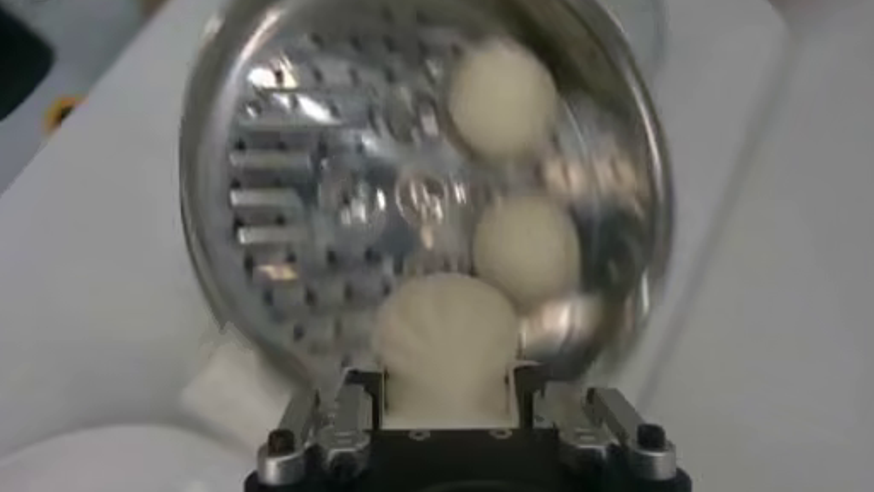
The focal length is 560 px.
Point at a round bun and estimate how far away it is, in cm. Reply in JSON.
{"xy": [502, 98], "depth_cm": 35.6}
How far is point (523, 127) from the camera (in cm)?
36.3
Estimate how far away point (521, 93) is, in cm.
35.6
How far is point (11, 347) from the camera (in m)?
0.41
